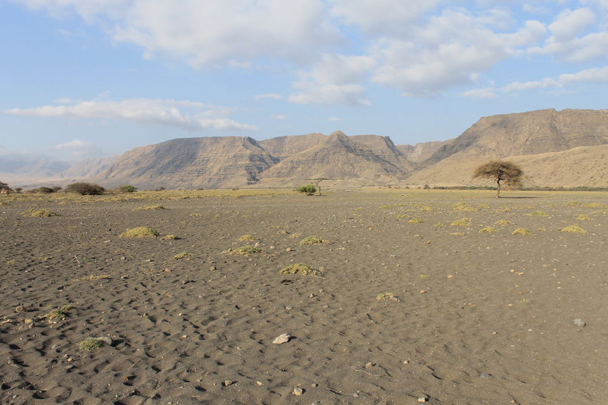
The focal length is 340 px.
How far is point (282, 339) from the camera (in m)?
5.570
